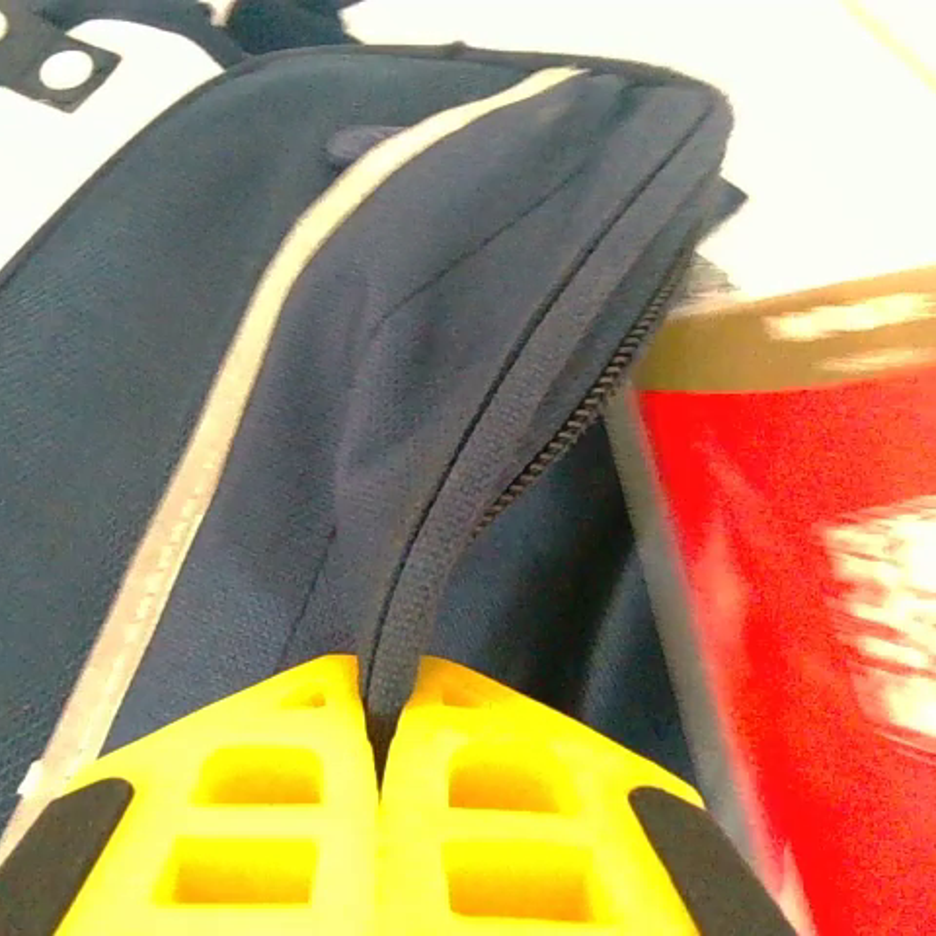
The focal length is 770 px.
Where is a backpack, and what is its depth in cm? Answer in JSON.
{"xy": [445, 316], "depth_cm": 11.6}
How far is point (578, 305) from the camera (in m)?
0.096
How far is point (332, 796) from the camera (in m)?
0.062
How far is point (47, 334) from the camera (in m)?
0.157
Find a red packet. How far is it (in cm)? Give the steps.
Pixel: (806, 437)
Opposite edges: (804, 293), (804, 896)
Size in the image = 896 - 293 = 603 px
Physical size ≈ 10.1 cm
Depth = focal length × physical size / size in the image = 770 × 10.1 / 603 = 12.9 cm
